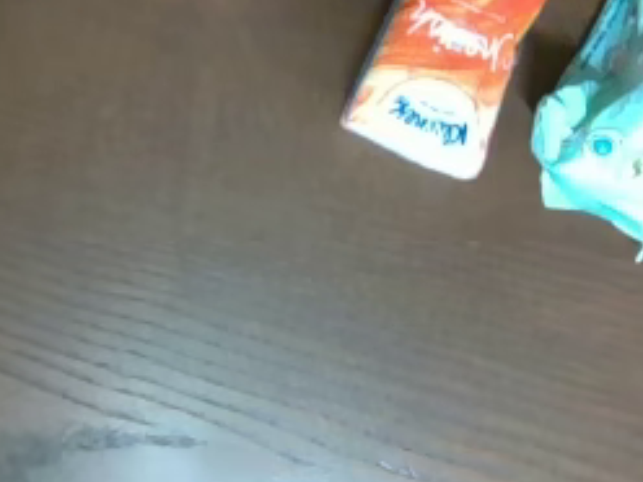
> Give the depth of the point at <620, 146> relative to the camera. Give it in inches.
11.1 inches or so.
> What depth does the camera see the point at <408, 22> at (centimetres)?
Maybe 28.9 centimetres.
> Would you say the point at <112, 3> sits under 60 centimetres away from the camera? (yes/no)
Yes.
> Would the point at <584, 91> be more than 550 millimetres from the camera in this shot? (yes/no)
No.
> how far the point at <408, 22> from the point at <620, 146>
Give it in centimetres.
My estimate is 8.1 centimetres.
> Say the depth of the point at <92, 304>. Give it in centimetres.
32.7 centimetres.
